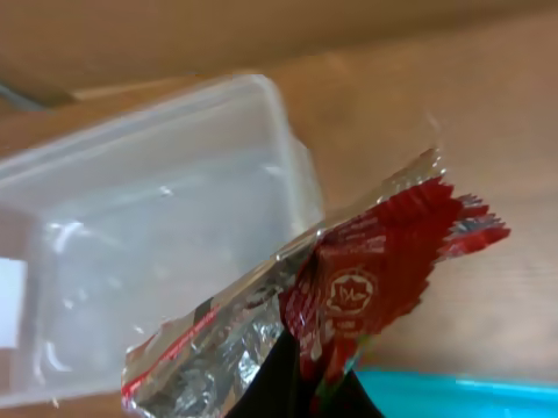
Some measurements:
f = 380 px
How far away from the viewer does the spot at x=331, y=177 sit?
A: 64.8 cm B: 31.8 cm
B
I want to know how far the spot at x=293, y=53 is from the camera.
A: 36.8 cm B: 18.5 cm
A
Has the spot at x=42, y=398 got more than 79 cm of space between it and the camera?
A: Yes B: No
B
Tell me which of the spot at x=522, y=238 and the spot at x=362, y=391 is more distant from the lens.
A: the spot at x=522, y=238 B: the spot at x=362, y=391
A
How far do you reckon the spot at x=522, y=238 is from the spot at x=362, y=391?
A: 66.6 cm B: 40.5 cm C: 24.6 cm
C
